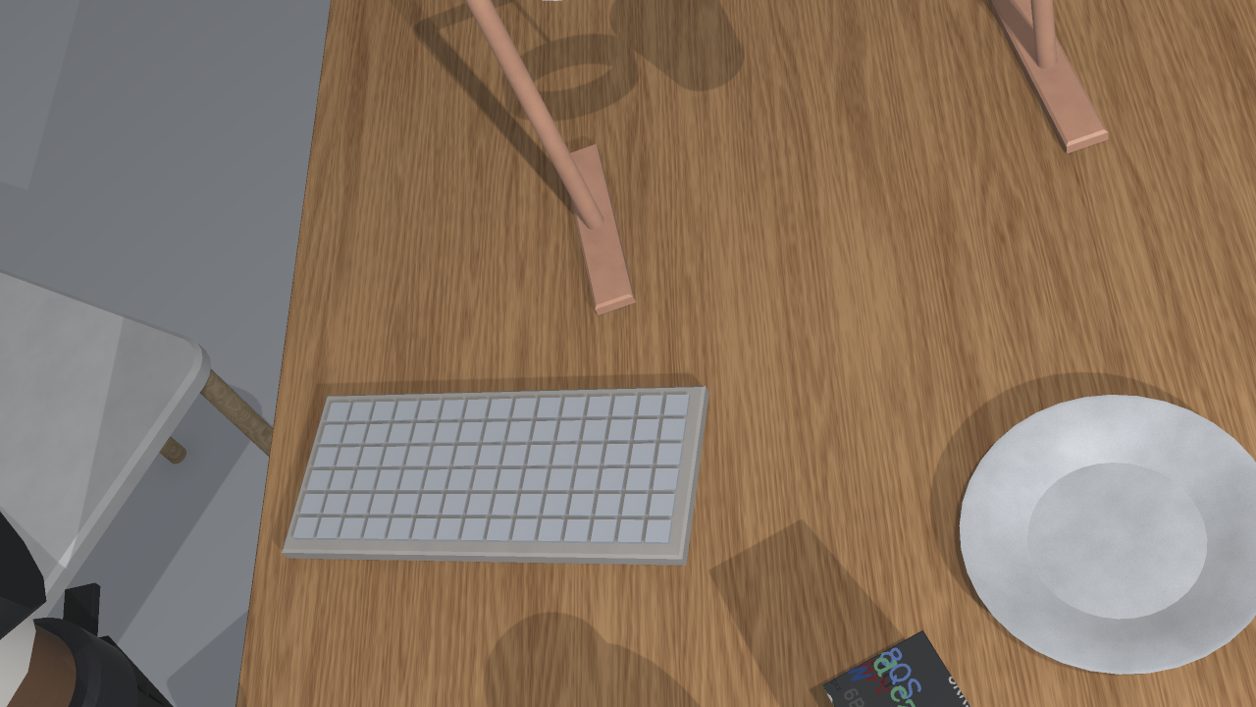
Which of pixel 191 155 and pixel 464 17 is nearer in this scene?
pixel 464 17

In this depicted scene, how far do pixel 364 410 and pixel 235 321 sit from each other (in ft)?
4.056

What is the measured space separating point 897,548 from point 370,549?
36.5 centimetres

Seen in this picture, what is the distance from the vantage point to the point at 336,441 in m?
1.045

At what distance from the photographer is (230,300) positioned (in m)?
2.239

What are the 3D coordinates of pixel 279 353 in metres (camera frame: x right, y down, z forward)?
(-0.532, -0.001, 2.148)

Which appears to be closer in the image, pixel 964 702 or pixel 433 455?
pixel 964 702

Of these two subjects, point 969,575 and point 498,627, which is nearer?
point 969,575

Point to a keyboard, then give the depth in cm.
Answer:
(503, 476), 98.4 cm

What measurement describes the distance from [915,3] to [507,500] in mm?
516

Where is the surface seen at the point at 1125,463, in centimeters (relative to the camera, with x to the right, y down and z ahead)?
(30.6, 6.8, 86.7)

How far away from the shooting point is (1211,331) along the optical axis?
901 millimetres

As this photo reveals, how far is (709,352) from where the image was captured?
1008 millimetres

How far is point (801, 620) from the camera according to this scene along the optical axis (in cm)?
88.1

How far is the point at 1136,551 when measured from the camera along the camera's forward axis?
0.836 m

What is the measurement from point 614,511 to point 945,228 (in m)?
0.311

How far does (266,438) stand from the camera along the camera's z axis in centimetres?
167.3

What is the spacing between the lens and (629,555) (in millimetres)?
925
